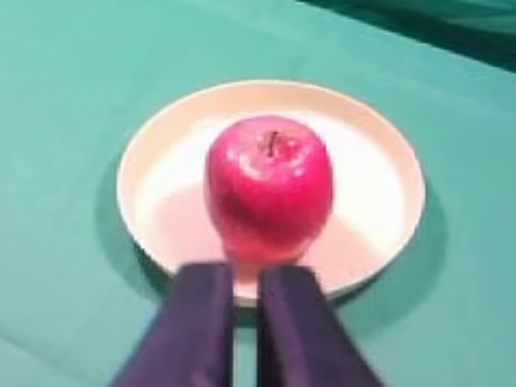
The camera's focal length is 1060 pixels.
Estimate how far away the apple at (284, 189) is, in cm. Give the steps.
True size ≈ 7.3 cm
Opposite edges: (204, 189), (333, 189)
Size in pixels = 333 − 204 = 129 px
Distance from the camera = focal length × true size / size in pixels = 1060 × 7.3 / 129 = 60.0 cm
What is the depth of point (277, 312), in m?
0.10
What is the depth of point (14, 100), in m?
0.74
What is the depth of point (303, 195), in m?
0.58
